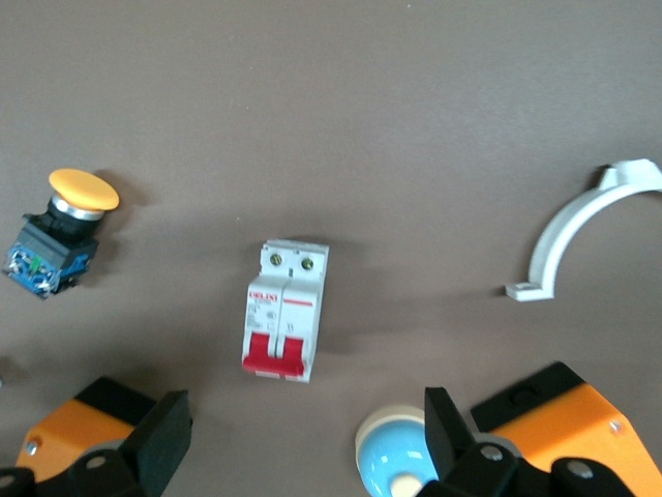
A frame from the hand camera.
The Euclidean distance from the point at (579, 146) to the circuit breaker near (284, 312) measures 20.2 centimeters.
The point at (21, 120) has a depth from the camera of 26.1 centimeters.
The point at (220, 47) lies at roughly 24.5 centimeters from the camera.
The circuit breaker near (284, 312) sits 20.4 centimeters from the camera.
